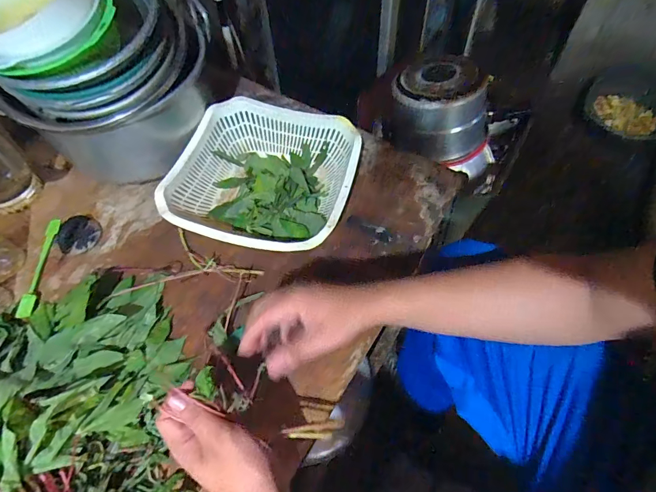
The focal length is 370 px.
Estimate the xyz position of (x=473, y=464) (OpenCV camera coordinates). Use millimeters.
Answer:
(313, 468, 784)

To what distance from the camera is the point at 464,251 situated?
52.6 cm

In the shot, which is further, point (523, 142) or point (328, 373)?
point (523, 142)

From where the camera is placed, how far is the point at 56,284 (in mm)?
595

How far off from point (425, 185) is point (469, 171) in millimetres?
359

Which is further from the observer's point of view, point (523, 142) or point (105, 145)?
point (523, 142)

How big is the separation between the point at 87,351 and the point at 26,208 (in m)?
0.350

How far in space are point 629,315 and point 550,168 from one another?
0.904 meters

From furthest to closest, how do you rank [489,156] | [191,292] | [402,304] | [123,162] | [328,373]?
1. [489,156]
2. [123,162]
3. [191,292]
4. [328,373]
5. [402,304]

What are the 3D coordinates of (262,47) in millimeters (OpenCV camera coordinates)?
(-243, -745, 1403)

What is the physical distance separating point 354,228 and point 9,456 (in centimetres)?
50.1

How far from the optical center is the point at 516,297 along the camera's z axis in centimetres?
39.9

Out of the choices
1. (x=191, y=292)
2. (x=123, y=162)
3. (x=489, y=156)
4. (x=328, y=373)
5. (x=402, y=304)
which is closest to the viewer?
(x=402, y=304)

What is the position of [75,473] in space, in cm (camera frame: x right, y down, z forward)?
(-27.8, 25.1, 42.4)

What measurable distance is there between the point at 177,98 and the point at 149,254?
10.22 inches

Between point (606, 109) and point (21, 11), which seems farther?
point (606, 109)

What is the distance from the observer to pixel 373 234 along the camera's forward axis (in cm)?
64.1

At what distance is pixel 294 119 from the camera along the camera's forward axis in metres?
0.682

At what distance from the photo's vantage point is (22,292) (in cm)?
59.3

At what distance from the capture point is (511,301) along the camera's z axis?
1.316 feet

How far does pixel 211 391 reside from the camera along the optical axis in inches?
14.80

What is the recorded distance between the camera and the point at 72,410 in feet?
1.422

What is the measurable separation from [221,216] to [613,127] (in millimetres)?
1760
